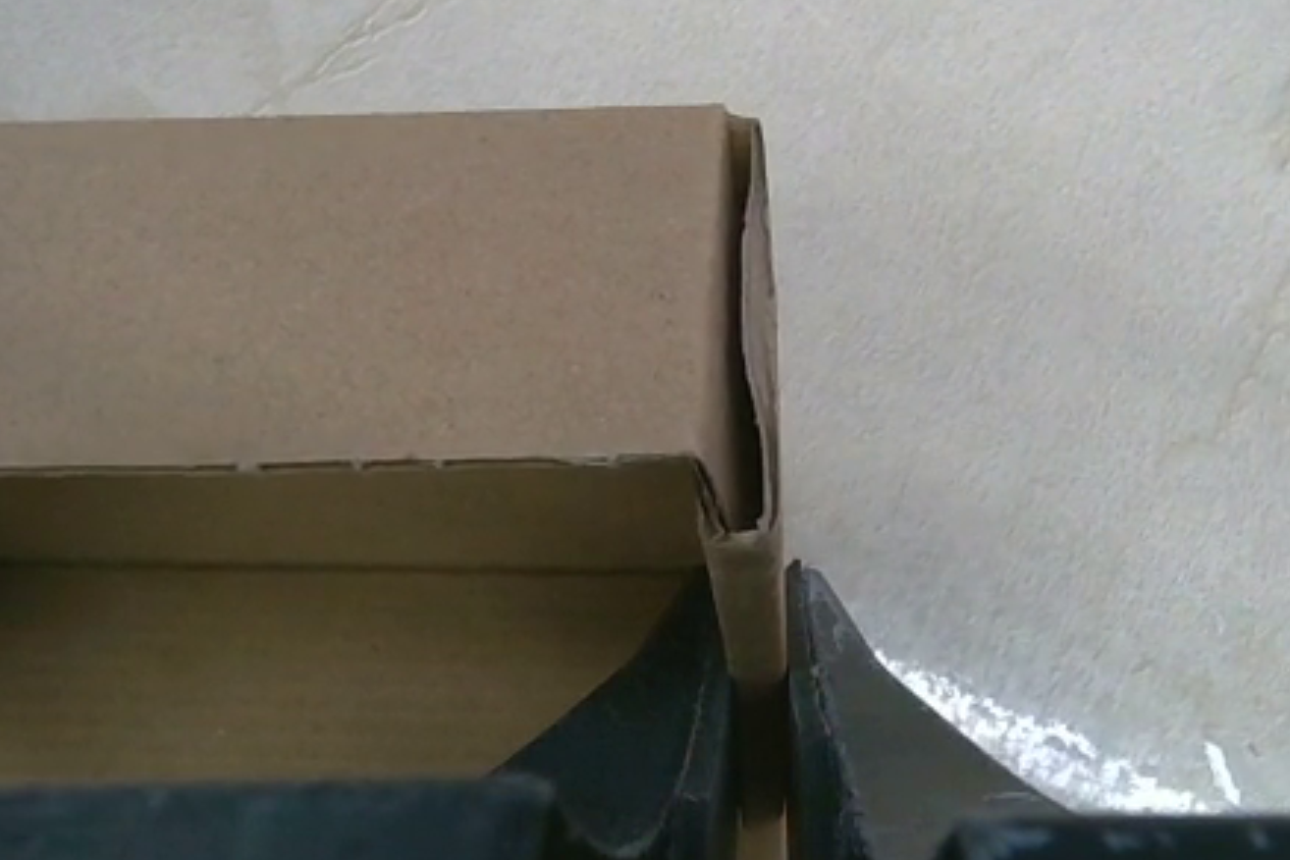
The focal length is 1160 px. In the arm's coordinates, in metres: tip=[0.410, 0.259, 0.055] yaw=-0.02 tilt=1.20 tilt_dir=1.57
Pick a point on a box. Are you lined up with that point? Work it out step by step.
Box: at (313, 443)
Where the gripper would land if it went straight down: (760, 593)
Error right in the picture ≈ -0.030 m
Error up in the picture ≈ -0.002 m
Picture right, in the arm's axes = (cos(yaw), sin(yaw)) = (cos(-0.02), sin(-0.02)) = (1.000, -0.020)
Picture up, in the arm's axes = (-sin(yaw), cos(yaw)) = (0.020, 1.000)
Move = error right · picture right + error up · picture up = -0.030 · (1.000, -0.020) + (-0.002) · (0.020, 1.000) = (-0.030, -0.001) m
Goal = tip + move = (0.410, 0.259) + (-0.030, -0.001) = (0.380, 0.258) m
Length of the move = √((-0.030)² + (-0.001)²) = 0.030 m
Lined up (within 0.02 m)? 0.030 ≥ 0.02, so no
